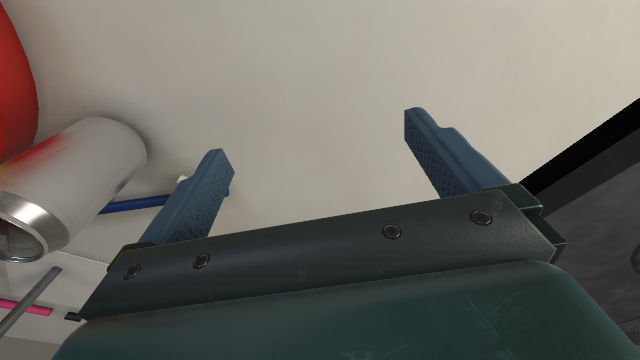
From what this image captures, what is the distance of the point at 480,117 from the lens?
0.960 feet

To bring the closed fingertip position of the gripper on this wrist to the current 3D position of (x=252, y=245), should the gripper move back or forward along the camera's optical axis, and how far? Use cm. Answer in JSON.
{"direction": "back", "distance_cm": 8.5}

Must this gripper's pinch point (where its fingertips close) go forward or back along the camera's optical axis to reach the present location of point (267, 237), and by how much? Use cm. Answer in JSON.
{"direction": "back", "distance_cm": 8.4}

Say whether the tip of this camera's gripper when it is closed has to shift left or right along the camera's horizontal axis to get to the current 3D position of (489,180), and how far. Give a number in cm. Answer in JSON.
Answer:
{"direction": "right", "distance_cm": 6.2}

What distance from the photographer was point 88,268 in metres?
0.456

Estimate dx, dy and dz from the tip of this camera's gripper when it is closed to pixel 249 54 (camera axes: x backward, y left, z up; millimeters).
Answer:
(-95, 67, 104)

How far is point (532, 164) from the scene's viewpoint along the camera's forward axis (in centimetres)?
33.7

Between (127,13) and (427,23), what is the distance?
279 mm

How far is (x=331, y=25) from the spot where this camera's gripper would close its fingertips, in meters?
0.150

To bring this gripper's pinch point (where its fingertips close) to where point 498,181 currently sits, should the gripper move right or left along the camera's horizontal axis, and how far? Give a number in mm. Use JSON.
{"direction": "right", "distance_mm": 64}

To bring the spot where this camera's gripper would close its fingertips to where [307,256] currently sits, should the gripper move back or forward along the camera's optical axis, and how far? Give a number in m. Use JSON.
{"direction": "back", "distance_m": 0.092}

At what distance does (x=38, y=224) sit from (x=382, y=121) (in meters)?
0.326

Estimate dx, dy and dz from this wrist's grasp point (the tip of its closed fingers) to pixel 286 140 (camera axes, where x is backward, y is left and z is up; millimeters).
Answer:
(-155, 38, 27)

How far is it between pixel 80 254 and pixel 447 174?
1.982 feet

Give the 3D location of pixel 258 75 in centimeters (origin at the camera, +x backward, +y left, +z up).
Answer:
(-25.8, 6.5, 11.1)

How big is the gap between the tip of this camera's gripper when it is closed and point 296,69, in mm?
141

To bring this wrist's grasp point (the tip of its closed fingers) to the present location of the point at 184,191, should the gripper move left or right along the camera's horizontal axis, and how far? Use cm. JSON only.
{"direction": "left", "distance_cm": 6.1}

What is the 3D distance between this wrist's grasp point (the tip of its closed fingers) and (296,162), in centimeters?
17.7

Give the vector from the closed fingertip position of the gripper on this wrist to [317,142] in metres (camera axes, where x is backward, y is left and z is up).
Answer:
(-0.158, -0.001, 0.025)

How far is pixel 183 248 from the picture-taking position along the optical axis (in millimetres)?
70
